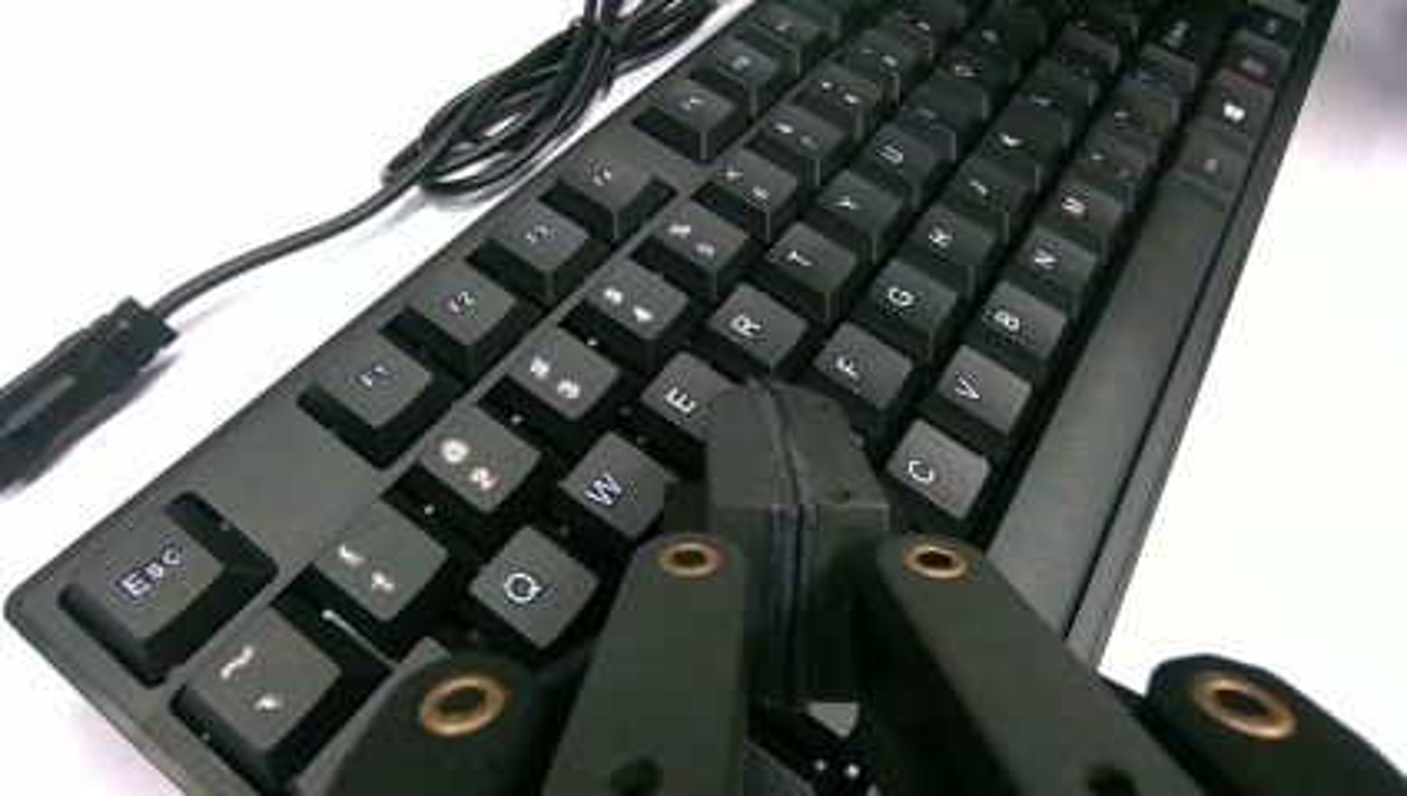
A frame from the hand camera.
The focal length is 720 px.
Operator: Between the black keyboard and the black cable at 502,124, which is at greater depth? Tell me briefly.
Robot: Looks like the black cable.
